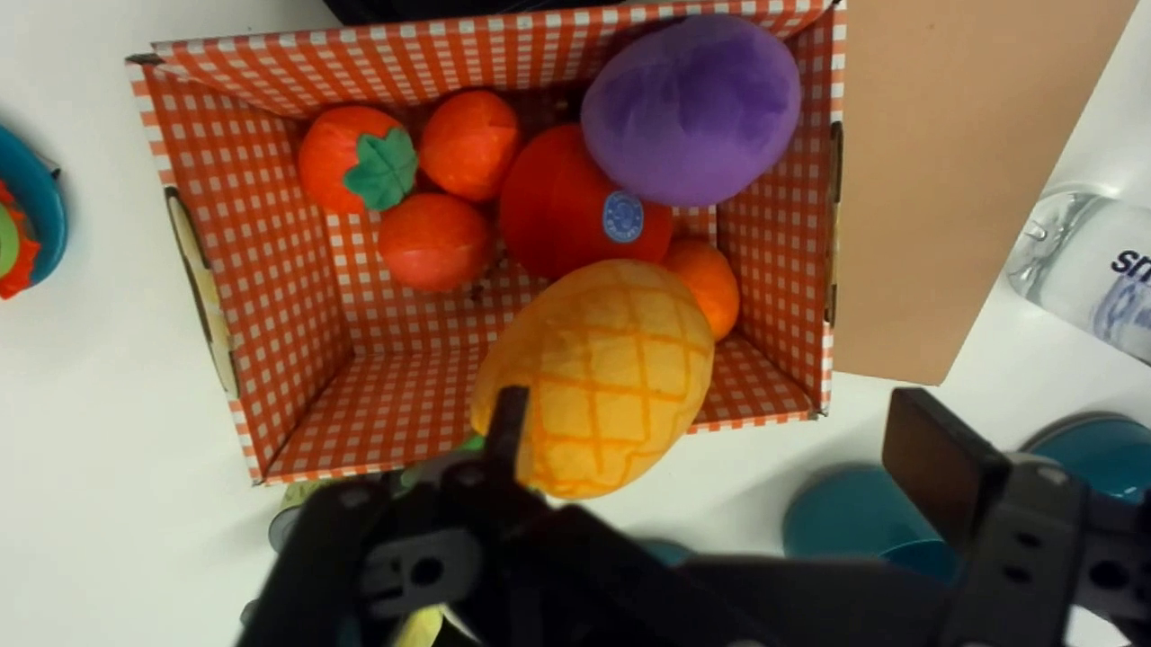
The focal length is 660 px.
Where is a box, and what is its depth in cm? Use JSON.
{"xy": [260, 224], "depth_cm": 29.4}
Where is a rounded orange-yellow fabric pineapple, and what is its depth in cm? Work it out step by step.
Pixel: (611, 373)
Edge pixels: (530, 302), (666, 452)
Apparent span = sqrt((666 - 530)**2 + (452 - 302)**2) = 202 px
Actual span ~ 7.5 cm
Distance from the camera = focal length * actual span / apparent span = 660 * 7.5 / 202 = 24.5 cm
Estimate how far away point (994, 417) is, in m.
0.466
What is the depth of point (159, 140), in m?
0.245
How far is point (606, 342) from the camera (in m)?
0.229
